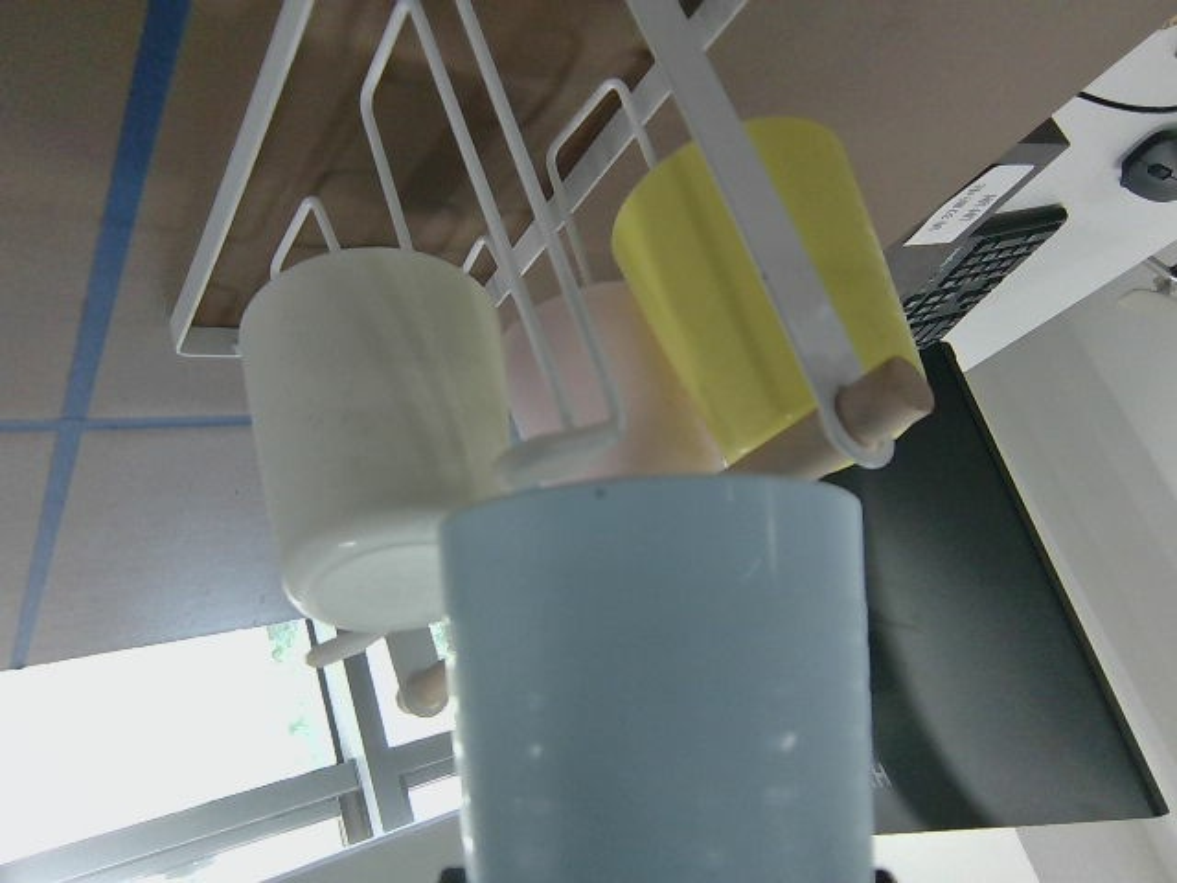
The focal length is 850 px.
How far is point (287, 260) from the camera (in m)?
0.335
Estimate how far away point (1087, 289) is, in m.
1.035
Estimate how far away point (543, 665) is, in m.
0.118
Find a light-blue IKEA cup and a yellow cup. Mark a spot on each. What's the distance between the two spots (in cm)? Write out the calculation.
Light-blue IKEA cup: at (659, 633), depth ≈ 11.3 cm
Yellow cup: at (681, 252), depth ≈ 23.0 cm
Difference in the image plane ≈ 7.8 cm
Depth difference = 23.0 - 11.3 = 11.7 cm
Distance = √(difference in the image plane² + depth difference²) = √(7.8² + 11.7²) = 14.1 cm
